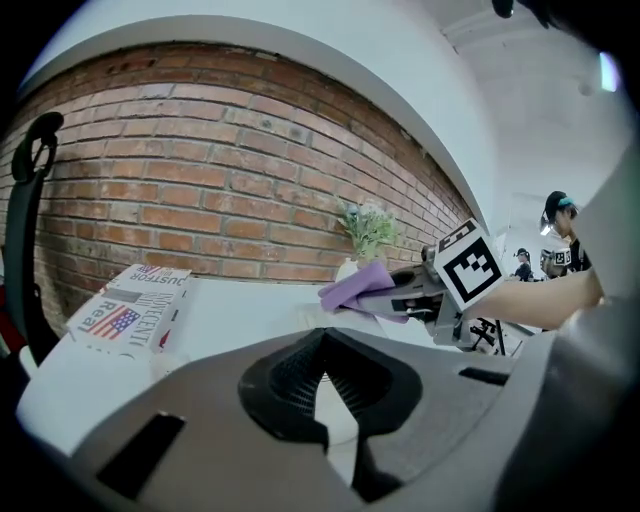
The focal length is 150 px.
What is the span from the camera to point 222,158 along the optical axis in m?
0.305

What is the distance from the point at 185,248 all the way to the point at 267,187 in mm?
278

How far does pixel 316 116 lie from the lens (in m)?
0.365

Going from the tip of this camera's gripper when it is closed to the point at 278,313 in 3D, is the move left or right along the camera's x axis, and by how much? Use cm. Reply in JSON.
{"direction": "left", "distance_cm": 10.5}

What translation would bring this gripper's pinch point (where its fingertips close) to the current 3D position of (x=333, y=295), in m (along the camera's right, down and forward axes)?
(0.011, 0.010, 0.121)

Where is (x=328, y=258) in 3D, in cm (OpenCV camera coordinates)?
(2.5, 1.3, 52.3)

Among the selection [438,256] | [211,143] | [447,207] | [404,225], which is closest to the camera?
[438,256]

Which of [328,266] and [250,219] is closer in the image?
[250,219]

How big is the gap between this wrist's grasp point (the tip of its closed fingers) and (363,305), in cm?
13.0

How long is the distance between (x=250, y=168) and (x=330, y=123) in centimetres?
29.0

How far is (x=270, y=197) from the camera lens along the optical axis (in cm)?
38.8

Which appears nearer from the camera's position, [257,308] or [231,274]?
[257,308]

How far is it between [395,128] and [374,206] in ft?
1.426

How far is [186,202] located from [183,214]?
32mm

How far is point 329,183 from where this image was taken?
44.9 cm

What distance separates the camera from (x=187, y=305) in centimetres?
24.7

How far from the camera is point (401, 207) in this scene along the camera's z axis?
61.9cm

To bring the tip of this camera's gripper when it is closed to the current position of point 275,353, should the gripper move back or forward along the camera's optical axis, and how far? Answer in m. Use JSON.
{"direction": "back", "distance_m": 0.046}

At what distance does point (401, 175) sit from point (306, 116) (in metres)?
0.453

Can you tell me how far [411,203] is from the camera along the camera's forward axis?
0.644 metres

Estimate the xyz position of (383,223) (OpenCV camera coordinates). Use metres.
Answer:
(0.182, -0.092, 0.419)

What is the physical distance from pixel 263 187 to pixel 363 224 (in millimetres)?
300

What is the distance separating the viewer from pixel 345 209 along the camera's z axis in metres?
0.475

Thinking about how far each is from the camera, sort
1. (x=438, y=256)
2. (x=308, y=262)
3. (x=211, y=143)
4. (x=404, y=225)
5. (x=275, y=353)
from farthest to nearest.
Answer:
(x=404, y=225) > (x=308, y=262) > (x=211, y=143) > (x=438, y=256) > (x=275, y=353)

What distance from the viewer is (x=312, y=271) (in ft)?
1.673

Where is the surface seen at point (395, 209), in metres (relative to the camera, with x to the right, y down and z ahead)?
(0.322, -0.197, 0.605)

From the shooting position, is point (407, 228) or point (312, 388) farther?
point (407, 228)
